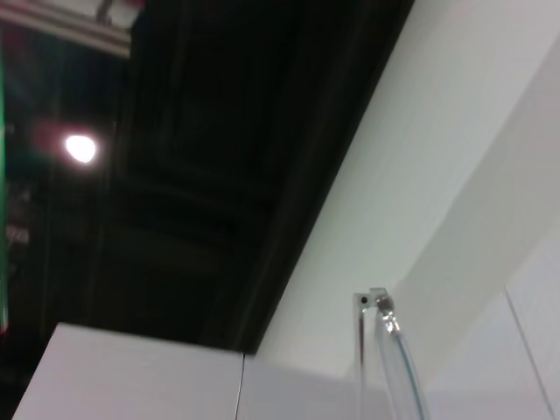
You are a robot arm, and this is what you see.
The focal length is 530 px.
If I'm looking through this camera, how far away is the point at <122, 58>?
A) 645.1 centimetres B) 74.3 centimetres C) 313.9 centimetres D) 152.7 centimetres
C)
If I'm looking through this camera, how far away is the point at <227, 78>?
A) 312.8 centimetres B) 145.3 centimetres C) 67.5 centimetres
A)
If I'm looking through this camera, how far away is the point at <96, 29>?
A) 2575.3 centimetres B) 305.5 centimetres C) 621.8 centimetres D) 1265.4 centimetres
B)
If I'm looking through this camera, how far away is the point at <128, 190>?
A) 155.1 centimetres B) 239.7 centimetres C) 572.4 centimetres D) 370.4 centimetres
D)
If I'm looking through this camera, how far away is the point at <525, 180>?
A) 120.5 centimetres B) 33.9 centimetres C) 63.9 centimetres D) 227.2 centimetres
A)
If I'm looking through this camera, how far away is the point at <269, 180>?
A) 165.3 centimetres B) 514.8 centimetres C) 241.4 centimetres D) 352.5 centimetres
D)
